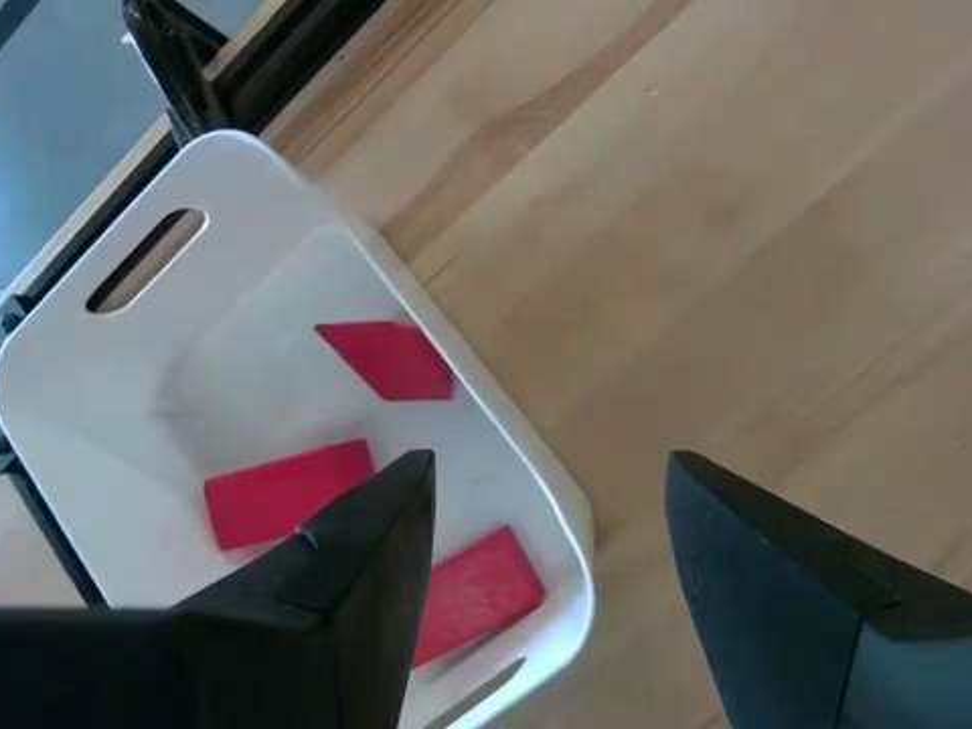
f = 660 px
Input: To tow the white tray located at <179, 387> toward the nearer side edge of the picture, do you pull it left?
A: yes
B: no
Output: A
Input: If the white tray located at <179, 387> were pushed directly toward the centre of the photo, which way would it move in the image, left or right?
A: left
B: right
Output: B
